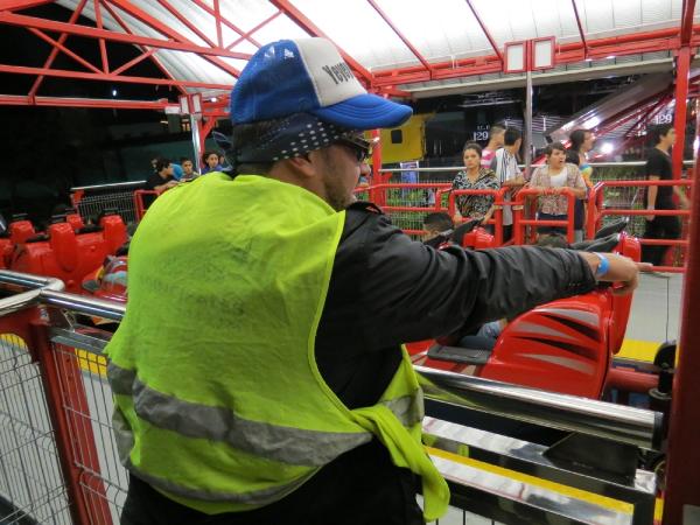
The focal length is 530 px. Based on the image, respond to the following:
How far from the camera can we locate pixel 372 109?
99 centimetres

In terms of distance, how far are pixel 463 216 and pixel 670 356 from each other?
352 cm

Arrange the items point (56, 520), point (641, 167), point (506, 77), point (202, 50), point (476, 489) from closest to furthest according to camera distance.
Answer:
point (476, 489) → point (56, 520) → point (641, 167) → point (202, 50) → point (506, 77)

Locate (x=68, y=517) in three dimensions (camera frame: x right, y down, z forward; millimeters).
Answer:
(-1112, 1006, 2098)

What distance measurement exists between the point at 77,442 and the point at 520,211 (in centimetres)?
494

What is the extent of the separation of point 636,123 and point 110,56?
49.1ft

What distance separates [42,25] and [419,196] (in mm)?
5795

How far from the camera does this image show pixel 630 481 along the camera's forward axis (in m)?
0.99

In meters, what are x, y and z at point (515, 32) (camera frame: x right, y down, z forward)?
(2.98, -4.16, 9.60)

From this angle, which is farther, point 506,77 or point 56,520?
point 506,77

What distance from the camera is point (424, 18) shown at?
10.2 meters

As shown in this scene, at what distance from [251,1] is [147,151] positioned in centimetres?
842

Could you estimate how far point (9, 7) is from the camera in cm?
652

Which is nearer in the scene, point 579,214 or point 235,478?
point 235,478

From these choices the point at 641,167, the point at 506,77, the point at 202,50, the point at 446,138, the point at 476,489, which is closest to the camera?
the point at 476,489

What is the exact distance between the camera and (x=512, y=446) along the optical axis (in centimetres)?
112

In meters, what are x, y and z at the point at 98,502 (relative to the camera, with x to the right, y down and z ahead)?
(-0.98, 0.94, 2.07)

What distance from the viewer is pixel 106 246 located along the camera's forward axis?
22.1ft

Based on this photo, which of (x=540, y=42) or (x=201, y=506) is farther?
(x=540, y=42)

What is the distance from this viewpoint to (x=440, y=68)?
1063 centimetres

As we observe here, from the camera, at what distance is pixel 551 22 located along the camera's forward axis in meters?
9.38

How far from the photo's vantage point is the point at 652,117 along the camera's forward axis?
12930 mm

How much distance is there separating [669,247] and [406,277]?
21.7ft
